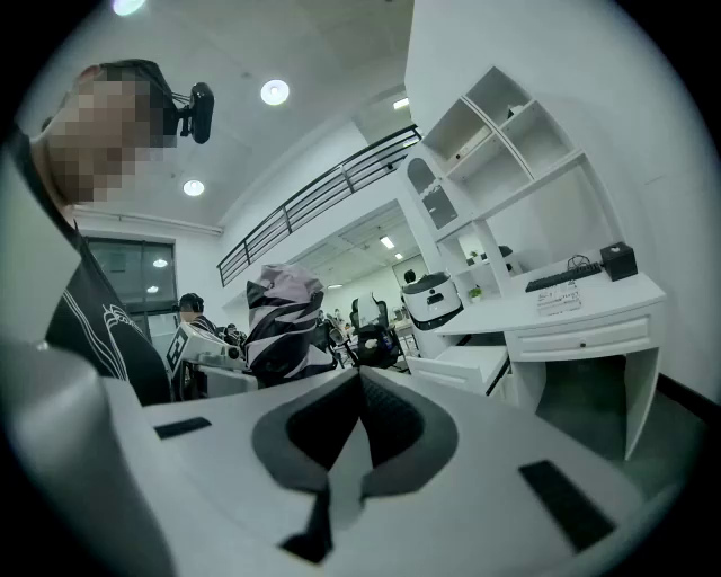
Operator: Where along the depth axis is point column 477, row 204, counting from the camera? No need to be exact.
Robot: 96cm.
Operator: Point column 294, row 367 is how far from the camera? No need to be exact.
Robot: 17cm.
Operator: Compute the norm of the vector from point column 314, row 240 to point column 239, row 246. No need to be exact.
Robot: 269cm.
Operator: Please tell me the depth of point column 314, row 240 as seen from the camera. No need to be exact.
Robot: 304cm.
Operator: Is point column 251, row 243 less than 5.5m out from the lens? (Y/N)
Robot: Y.
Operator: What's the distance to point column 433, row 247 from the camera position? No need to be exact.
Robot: 230cm.
